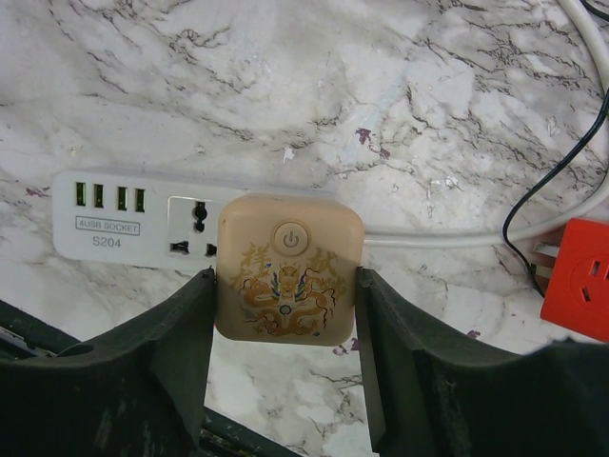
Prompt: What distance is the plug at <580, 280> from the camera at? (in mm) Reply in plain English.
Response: 193 mm.

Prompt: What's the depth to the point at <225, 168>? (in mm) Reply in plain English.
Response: It's roughly 224 mm from the lens.

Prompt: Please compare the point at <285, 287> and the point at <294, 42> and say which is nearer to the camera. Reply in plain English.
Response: It looks like the point at <285, 287> is nearer.

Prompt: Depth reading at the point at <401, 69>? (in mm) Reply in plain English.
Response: Close to 216 mm.

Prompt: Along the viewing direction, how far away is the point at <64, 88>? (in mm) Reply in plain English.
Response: Maybe 212 mm.

